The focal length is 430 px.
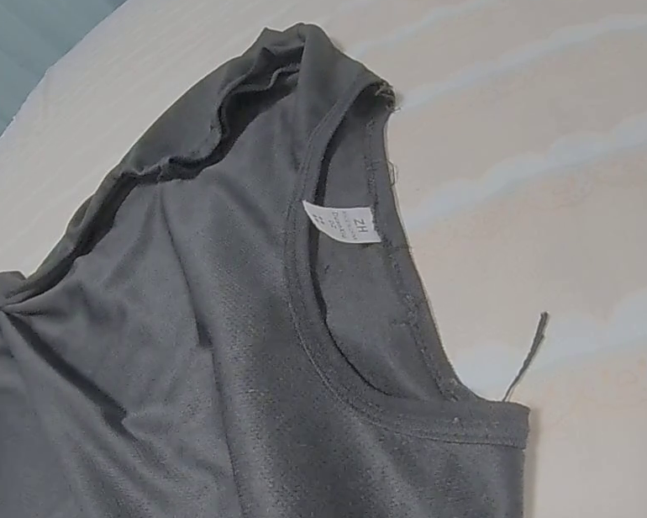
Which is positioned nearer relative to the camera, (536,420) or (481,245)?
(536,420)

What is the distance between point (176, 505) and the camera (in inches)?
6.08

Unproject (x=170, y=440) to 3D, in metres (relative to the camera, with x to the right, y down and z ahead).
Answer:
(-0.070, 0.079, 0.178)

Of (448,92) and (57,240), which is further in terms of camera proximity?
(57,240)

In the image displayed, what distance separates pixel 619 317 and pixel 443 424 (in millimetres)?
66

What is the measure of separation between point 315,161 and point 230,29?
0.313 meters

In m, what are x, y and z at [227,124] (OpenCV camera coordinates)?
(-0.061, -0.089, 0.285)

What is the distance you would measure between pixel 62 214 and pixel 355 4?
0.335 m

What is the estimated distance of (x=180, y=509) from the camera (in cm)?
15.3

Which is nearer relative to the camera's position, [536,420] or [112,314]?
[536,420]

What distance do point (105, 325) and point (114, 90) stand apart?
0.449 meters

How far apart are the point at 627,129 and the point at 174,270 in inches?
9.11

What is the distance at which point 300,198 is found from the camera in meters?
0.214

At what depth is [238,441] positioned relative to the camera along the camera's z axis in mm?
143

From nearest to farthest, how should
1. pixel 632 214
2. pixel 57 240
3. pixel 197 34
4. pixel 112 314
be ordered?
pixel 632 214 < pixel 112 314 < pixel 57 240 < pixel 197 34

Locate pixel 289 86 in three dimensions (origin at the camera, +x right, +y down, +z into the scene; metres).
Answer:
(-0.022, -0.112, 0.285)

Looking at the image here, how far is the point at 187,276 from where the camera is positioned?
0.222m

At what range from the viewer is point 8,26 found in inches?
59.99

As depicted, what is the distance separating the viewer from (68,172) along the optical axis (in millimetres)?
486

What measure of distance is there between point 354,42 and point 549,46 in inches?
5.23

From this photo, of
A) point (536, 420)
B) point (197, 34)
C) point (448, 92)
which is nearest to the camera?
point (536, 420)

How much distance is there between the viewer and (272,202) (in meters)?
0.226

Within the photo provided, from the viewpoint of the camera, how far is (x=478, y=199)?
6.85 inches
